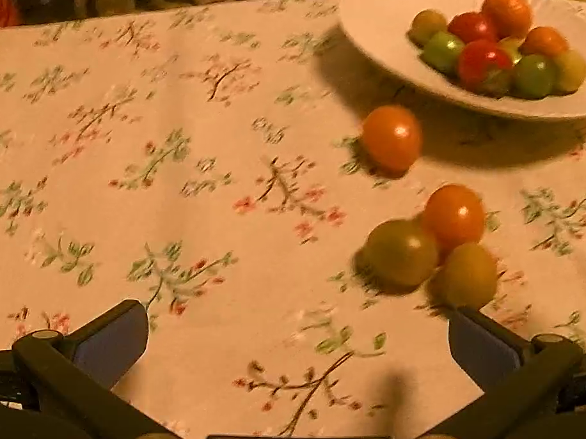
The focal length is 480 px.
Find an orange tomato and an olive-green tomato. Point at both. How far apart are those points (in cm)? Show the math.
Orange tomato: pixel (393, 134), depth ≈ 24.5 cm
Olive-green tomato: pixel (535, 77), depth ≈ 26.8 cm
Offset across the image ≈ 10.9 cm
Depth offset = 26.8 − 24.5 = 2.3 cm
Total distance = √(offset across the image² + depth offset²) = √(10.9² + 2.3²) = 11.1 cm
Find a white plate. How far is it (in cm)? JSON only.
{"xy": [378, 7], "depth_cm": 33.5}
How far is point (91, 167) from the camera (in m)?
0.255
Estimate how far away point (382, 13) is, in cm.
33.4
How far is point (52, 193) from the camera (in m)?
0.240
